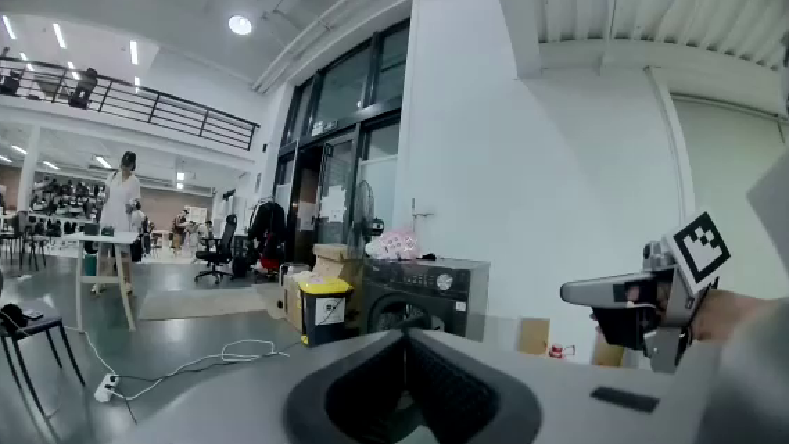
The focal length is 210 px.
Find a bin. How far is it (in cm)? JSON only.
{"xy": [325, 297], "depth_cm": 149.8}
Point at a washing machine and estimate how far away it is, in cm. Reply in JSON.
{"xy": [443, 294], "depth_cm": 85.8}
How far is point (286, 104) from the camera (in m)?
4.314
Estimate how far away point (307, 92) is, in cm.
416.4
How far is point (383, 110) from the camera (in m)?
2.583
